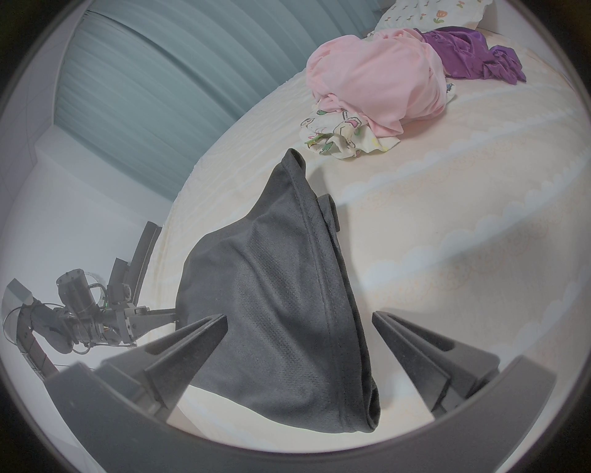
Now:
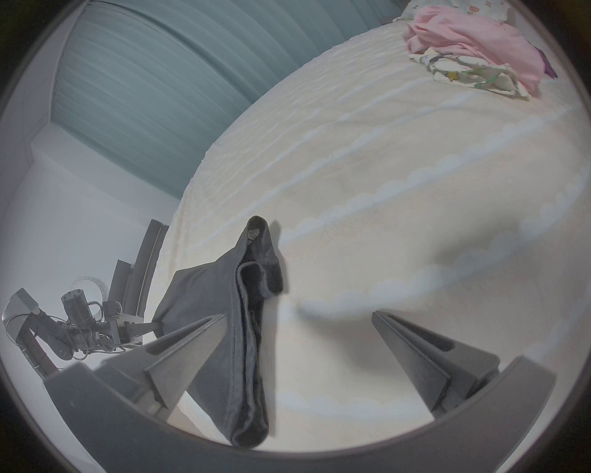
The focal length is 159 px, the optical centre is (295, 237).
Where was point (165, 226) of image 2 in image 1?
[160, 228]
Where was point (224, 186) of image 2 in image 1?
[189, 218]
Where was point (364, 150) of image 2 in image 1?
[229, 223]
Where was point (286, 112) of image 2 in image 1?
[231, 159]
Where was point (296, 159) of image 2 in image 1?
[212, 217]
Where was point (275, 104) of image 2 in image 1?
[235, 140]
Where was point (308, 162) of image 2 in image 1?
[214, 222]
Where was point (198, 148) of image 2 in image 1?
[190, 158]
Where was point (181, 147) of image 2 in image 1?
[174, 156]
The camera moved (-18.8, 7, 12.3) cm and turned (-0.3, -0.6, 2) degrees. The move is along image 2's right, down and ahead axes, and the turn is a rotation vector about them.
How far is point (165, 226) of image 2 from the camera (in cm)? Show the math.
In image 1: (160, 228)
Lens distortion: too large to triangulate
Depth by eye ≈ 175.4 cm
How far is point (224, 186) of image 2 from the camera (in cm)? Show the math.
In image 1: (189, 218)
Lens distortion: too large to triangulate
Depth by eye ≈ 36.6 cm
